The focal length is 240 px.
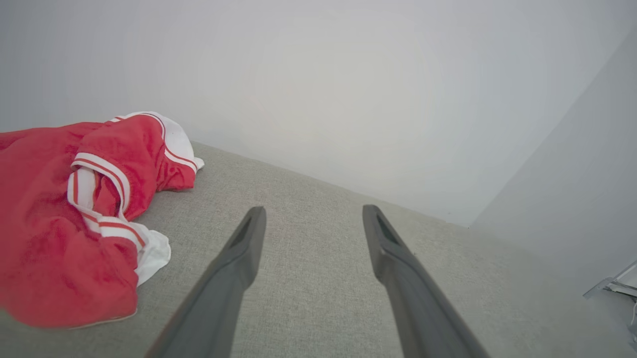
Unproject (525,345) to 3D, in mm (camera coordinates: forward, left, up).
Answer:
(298, -264, -200)

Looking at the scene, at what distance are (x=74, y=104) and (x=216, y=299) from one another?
30.17 inches

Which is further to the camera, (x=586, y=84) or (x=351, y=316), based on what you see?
(x=586, y=84)

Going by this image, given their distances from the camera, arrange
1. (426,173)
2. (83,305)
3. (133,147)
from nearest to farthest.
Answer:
(83,305) < (133,147) < (426,173)

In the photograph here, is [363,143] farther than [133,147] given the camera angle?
Yes

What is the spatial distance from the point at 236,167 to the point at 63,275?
27.4 cm

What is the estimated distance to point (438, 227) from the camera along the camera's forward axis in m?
0.489

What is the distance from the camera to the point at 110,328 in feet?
0.554

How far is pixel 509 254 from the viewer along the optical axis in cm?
51.5

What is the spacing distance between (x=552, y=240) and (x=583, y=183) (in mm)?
254

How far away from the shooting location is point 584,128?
0.643 m

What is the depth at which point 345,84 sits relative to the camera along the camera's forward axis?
1.821 feet

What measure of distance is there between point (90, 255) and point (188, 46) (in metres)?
0.500

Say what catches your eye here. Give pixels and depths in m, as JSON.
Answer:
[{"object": "garment", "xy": [60, 223], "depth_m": 0.177}]

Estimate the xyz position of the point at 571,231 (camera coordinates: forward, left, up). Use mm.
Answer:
(861, -931, -155)

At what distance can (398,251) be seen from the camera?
0.078m

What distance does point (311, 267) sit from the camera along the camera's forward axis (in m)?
0.275

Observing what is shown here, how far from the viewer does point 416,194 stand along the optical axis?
720mm
